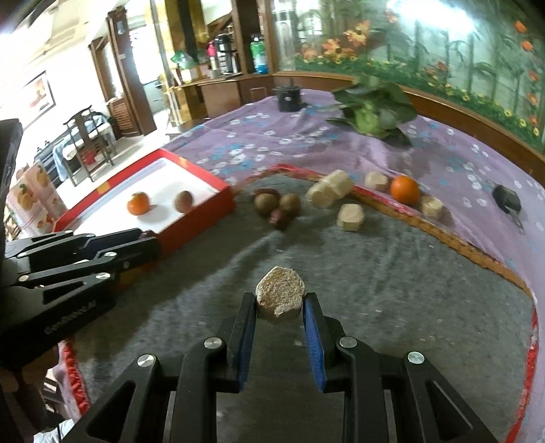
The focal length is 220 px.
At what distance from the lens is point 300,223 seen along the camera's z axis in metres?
0.215

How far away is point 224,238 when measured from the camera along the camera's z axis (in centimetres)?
21.7

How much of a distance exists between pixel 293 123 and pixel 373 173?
24.0cm

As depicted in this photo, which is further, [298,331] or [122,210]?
[122,210]

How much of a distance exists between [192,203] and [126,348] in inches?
6.65

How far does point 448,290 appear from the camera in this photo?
14.7cm

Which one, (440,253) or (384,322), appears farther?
(440,253)

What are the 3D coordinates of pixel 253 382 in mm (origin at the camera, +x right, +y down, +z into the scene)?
(-14, 106, 121)

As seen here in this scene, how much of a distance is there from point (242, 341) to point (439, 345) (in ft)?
0.506

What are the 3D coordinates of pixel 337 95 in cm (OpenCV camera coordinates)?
(12.2, -24.2, 36.8)

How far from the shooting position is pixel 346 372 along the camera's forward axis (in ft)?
0.202

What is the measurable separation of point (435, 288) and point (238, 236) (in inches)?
7.54

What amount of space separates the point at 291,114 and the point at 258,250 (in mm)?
407

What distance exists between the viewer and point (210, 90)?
57.86 inches

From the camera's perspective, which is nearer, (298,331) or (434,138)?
(298,331)

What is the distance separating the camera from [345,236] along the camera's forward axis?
204 millimetres

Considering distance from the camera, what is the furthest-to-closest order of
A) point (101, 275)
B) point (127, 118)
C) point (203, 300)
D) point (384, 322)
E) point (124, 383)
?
point (127, 118) → point (203, 300) → point (384, 322) → point (101, 275) → point (124, 383)

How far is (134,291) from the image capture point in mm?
178

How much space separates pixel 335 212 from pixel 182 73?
207.6 centimetres

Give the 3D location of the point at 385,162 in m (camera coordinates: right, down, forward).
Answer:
(0.154, -0.085, 0.275)

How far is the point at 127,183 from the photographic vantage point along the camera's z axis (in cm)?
34.8

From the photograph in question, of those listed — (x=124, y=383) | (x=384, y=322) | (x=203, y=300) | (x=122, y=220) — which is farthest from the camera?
(x=122, y=220)

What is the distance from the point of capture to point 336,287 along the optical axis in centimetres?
16.9
